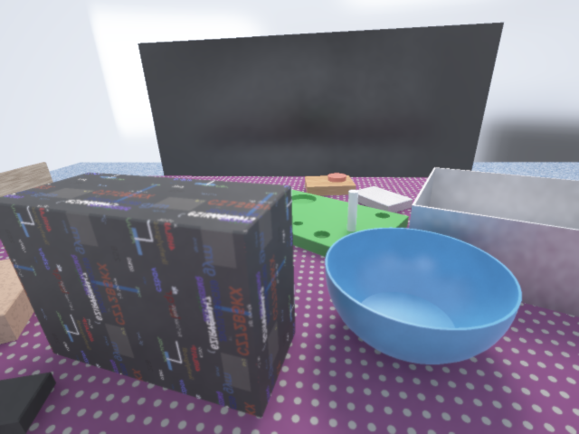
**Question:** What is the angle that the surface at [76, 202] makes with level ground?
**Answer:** ~0 degrees

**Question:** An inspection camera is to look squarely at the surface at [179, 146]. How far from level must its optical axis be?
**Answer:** ~0 degrees

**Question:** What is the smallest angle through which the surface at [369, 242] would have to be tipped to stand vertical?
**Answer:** ~8 degrees

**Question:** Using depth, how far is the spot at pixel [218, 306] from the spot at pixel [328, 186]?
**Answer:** ~34.5 cm

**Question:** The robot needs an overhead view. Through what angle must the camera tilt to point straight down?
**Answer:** ~67 degrees

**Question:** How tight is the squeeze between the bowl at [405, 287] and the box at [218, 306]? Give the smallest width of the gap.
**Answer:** ~2.0 cm

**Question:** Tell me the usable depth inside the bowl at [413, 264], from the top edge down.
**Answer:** ~4.4 cm

